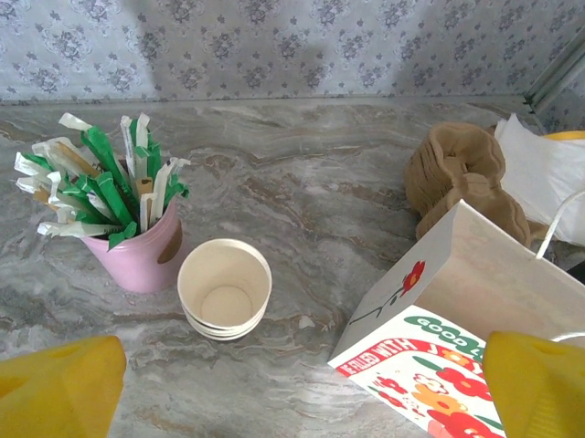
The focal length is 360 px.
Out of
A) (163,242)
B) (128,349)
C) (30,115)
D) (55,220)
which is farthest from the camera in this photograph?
(30,115)

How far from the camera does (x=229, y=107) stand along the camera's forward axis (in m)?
0.664

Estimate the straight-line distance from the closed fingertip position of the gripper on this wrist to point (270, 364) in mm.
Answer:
396

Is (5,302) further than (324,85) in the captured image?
No

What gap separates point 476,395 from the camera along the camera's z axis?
305mm

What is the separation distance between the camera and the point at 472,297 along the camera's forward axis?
1.172 ft

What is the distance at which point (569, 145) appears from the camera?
65.7 cm

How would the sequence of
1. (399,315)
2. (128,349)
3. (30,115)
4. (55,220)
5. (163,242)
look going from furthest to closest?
1. (30,115)
2. (55,220)
3. (128,349)
4. (163,242)
5. (399,315)

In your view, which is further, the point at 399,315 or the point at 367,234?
the point at 367,234

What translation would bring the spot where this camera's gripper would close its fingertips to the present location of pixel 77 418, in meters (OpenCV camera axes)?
(-0.048, 0.007, -0.018)

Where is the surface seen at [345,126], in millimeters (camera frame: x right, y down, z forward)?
(93, -178, 683)

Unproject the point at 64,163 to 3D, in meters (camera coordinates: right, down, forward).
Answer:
(-0.220, -0.053, 0.337)

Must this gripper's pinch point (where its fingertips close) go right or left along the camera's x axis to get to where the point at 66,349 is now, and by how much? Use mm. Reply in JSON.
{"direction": "left", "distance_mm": 55}

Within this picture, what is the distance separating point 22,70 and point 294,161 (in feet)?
1.505

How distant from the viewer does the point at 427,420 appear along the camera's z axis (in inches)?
16.23

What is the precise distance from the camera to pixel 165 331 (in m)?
0.458

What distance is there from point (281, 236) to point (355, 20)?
385mm

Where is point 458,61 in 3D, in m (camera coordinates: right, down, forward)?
(0.327, -0.321, 0.721)

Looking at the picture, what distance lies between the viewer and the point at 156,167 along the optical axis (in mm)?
369

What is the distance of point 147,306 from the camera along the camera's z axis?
0.470 m

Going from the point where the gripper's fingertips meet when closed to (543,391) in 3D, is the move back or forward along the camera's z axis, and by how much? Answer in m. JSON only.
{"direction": "back", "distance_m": 0.021}

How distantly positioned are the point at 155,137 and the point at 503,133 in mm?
614

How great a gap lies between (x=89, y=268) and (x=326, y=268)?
33.0 cm

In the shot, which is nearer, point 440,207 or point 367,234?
point 440,207

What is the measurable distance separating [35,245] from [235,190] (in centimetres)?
28.8

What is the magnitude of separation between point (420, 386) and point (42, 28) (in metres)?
0.684

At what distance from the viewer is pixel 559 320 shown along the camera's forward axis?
0.306m
